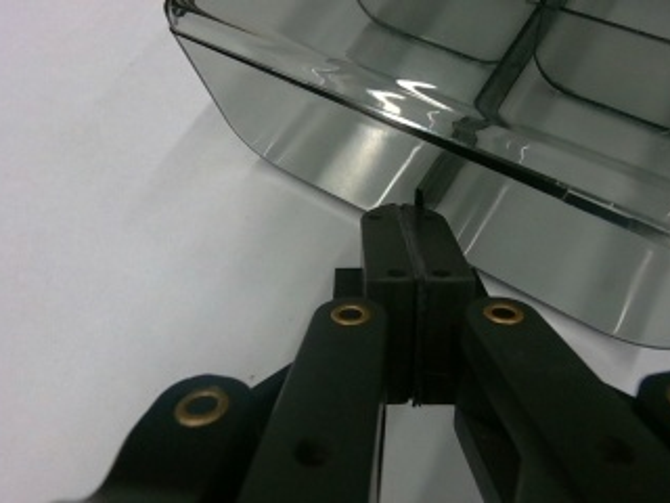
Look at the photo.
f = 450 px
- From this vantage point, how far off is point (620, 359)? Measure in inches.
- 3.8 inches
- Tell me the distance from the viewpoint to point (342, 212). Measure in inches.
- 4.9 inches
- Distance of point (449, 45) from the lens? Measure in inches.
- 5.6 inches
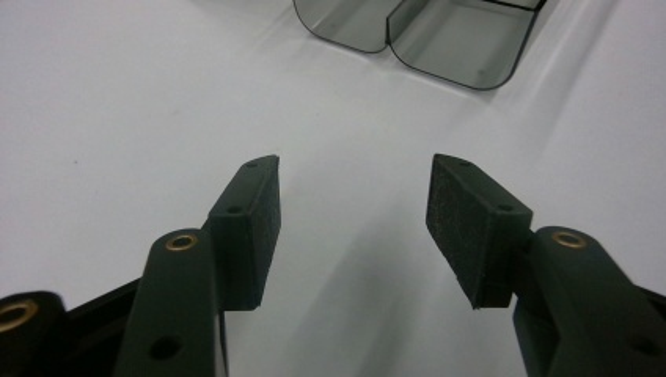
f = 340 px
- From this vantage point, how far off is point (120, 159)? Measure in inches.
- 6.9 inches
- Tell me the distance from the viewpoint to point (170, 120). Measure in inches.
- 7.3 inches
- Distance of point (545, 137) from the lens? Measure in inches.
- 5.7 inches
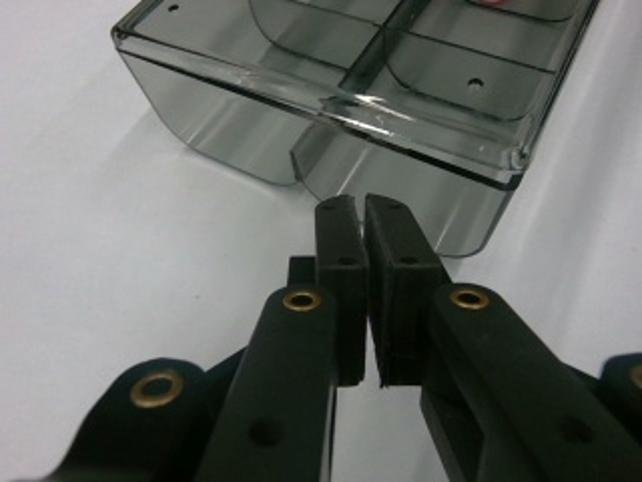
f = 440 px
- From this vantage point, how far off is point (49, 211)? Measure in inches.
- 6.4 inches
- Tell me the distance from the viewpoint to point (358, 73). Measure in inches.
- 5.9 inches
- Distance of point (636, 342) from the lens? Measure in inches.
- 4.7 inches
